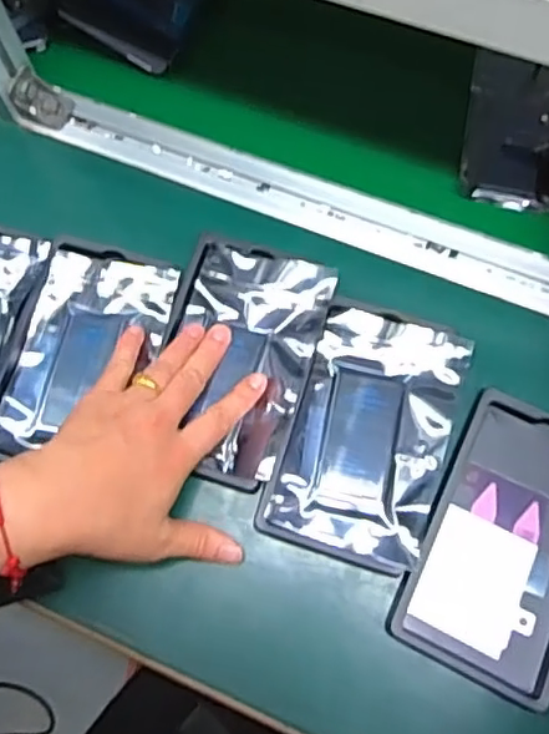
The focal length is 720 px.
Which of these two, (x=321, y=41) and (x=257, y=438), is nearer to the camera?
(x=257, y=438)

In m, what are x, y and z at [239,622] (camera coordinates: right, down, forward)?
(-0.022, 0.152, 0.451)

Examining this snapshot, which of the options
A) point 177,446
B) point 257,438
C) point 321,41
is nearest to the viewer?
point 177,446

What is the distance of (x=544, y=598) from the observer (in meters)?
0.439

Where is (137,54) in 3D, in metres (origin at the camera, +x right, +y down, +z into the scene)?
(-0.108, -0.246, 0.538)

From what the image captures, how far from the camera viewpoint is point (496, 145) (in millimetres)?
529

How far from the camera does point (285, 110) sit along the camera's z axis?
2.126ft

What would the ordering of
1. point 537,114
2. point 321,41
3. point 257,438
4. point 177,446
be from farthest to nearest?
point 321,41
point 537,114
point 257,438
point 177,446

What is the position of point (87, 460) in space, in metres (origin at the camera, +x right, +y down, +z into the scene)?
(-0.103, 0.049, 0.399)

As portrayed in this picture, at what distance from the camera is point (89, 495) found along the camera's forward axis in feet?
1.277

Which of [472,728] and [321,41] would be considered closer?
[472,728]

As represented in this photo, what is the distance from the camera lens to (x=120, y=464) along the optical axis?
0.404m

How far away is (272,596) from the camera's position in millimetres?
449

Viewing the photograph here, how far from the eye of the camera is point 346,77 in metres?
0.646

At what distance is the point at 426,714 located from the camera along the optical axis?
427 mm

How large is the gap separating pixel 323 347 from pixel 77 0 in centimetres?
32.7

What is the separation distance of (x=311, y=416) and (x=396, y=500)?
0.073 metres

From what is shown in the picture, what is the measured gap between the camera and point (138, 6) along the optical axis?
1.756 ft

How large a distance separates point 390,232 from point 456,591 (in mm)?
243

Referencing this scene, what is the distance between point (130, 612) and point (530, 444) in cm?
27.2

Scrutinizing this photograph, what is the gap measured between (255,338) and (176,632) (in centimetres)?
18.8

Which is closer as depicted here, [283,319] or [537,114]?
[283,319]
